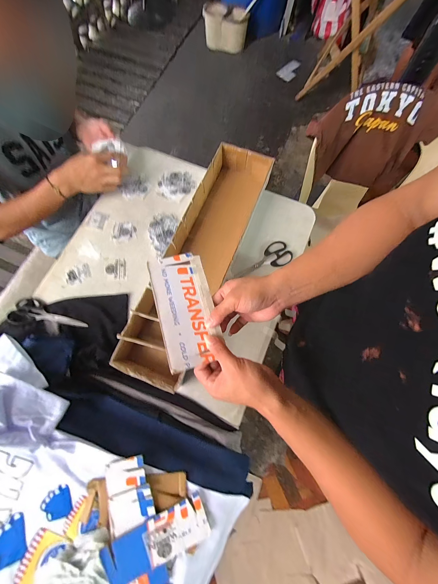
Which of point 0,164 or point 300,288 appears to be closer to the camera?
point 300,288

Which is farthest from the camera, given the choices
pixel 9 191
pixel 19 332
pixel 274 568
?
pixel 274 568

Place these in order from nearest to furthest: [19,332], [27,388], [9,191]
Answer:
[27,388] → [19,332] → [9,191]

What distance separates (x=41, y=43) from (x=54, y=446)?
0.967 m

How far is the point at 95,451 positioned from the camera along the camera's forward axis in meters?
0.416

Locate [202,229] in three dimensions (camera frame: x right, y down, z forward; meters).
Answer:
(-0.049, -0.185, 0.648)

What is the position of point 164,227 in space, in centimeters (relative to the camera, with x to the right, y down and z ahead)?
(-15.2, -17.9, 60.7)

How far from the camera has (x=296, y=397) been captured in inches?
12.18

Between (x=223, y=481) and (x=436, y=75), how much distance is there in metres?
2.642

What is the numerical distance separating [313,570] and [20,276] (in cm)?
225.9

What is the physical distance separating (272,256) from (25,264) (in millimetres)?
1617

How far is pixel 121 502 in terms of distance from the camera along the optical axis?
0.394m

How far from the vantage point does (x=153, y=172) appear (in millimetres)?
679

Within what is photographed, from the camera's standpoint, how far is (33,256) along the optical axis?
56.35 inches

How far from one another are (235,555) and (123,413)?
3.911 feet

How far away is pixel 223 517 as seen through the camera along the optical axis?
41.7 centimetres

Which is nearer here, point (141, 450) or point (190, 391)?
point (141, 450)

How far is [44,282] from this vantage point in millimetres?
584

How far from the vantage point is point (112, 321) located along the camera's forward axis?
0.536 metres

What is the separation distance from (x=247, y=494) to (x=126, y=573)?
0.236m

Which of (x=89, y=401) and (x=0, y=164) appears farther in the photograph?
(x=0, y=164)

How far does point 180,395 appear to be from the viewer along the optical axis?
1.673ft

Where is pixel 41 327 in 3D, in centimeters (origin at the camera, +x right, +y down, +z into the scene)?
(-42.6, 8.6, 52.5)
